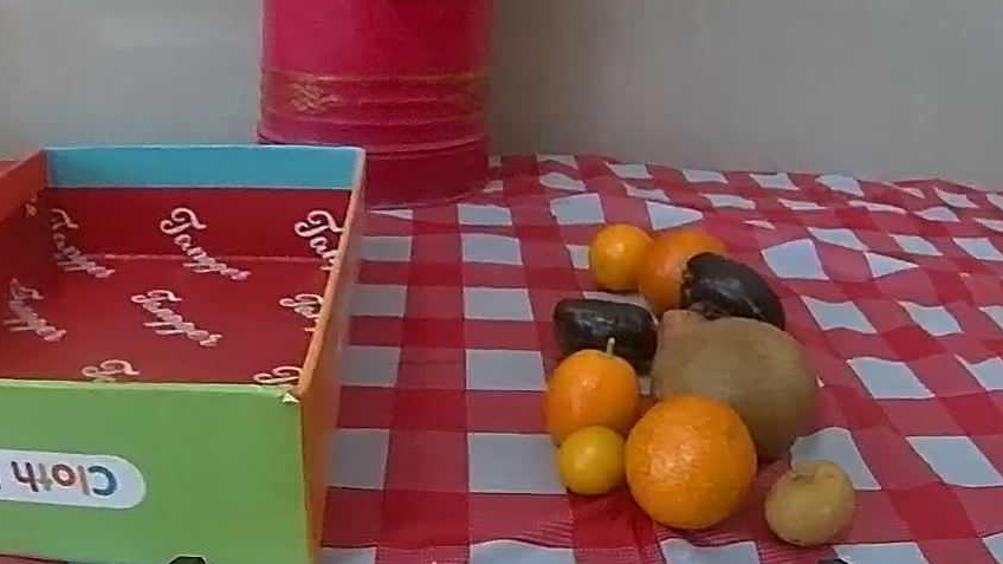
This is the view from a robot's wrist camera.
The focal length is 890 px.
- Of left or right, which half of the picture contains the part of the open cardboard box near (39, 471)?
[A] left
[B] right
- A
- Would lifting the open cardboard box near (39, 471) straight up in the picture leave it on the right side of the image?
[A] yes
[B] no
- B
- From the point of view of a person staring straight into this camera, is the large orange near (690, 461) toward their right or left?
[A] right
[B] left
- B
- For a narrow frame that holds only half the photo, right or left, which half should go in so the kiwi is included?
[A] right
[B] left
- A
